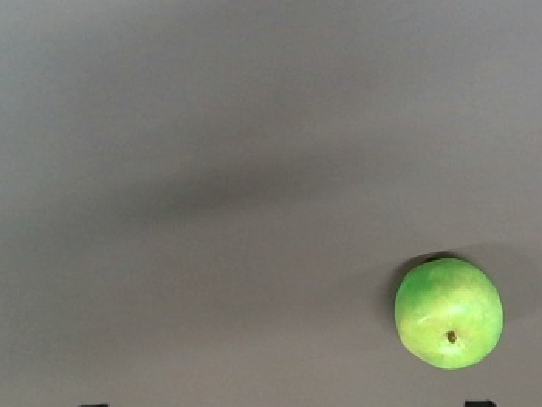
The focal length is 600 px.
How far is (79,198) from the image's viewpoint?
19.05 inches

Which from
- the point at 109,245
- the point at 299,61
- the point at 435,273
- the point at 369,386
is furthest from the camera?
the point at 369,386

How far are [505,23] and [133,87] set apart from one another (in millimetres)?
263

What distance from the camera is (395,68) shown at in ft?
1.352

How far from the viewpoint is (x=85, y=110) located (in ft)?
1.476

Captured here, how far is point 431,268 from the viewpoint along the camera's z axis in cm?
45.0

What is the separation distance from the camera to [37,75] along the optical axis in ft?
1.447

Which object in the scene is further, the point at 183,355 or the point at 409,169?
the point at 183,355

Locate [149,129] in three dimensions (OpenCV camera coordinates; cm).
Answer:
(-8.9, -5.5, 45.1)

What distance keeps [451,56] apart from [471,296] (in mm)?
172

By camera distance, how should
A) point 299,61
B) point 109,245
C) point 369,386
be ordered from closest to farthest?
point 299,61 → point 109,245 → point 369,386

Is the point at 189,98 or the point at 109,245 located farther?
the point at 109,245

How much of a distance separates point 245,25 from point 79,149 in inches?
6.27

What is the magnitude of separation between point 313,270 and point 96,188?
183mm

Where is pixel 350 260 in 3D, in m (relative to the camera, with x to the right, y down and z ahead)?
(0.066, 0.047, 0.487)

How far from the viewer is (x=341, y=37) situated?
0.407 meters

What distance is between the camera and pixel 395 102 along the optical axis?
1.388 feet

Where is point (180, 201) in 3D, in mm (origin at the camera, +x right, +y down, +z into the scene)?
(-70, -1, 477)

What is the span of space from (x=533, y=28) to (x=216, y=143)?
23.8 centimetres

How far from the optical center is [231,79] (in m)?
0.428

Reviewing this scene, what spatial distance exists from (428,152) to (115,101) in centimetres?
23.2

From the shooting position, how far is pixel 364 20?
0.400 meters

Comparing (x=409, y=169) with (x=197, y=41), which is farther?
(x=409, y=169)
